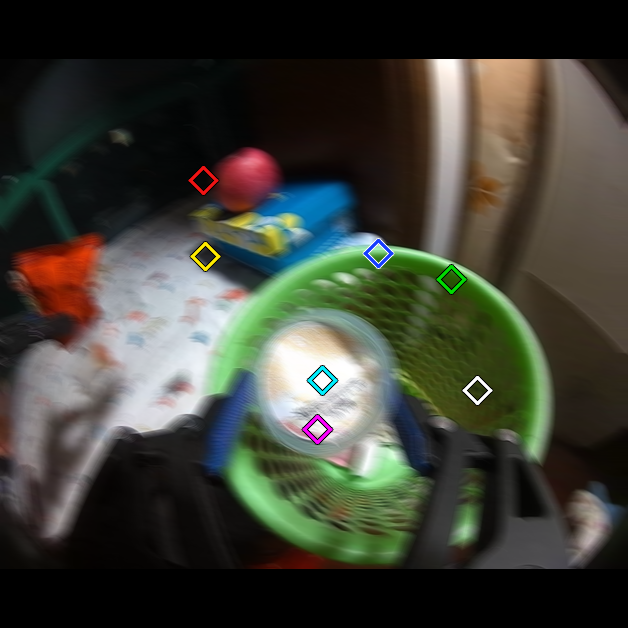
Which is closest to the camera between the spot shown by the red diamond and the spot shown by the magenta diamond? The spot shown by the magenta diamond.
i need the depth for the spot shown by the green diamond 21 cm.
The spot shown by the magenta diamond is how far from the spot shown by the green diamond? 20 cm.
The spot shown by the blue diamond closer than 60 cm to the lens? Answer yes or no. Yes.
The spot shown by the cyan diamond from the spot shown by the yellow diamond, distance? 40 cm.
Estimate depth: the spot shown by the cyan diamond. 11 cm.
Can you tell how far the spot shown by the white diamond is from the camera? 21 cm.
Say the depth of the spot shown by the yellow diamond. 41 cm.
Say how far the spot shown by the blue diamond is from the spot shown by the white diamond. 19 cm.
